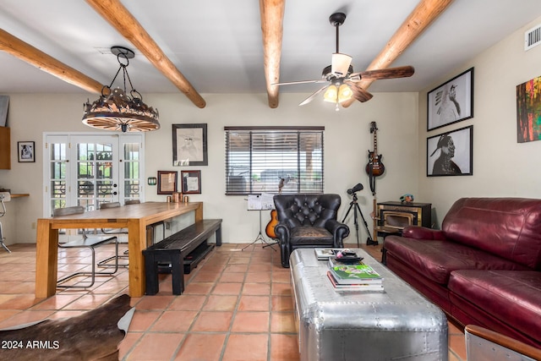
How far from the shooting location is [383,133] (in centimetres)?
422

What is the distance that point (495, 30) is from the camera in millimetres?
2484

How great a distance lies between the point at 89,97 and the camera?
4.19 meters

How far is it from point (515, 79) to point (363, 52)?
1.57 meters

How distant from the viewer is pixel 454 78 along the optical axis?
331cm

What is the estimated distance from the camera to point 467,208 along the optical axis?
99.2 inches

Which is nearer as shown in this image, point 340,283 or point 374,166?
point 340,283

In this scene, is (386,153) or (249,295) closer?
(249,295)

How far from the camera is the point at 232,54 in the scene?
290 centimetres

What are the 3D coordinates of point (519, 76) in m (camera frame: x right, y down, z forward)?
(2.57, -1.07, 2.46)

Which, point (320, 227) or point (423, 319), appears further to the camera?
point (320, 227)

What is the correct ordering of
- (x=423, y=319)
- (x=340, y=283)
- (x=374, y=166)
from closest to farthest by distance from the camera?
(x=423, y=319) → (x=340, y=283) → (x=374, y=166)

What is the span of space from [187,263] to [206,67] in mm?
2550

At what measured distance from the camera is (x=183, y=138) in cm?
425

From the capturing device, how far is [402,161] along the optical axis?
13.8 feet

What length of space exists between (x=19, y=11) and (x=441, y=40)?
164 inches

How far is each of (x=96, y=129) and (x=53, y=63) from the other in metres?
1.66

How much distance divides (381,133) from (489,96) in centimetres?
154

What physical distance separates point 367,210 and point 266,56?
3120 millimetres

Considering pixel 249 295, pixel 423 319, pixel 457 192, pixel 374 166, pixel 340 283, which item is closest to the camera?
pixel 423 319

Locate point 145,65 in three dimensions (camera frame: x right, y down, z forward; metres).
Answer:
(-1.65, -1.53, 3.16)

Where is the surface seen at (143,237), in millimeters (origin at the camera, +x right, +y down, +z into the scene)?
(-1258, 560, 2355)

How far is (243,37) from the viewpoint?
255 centimetres
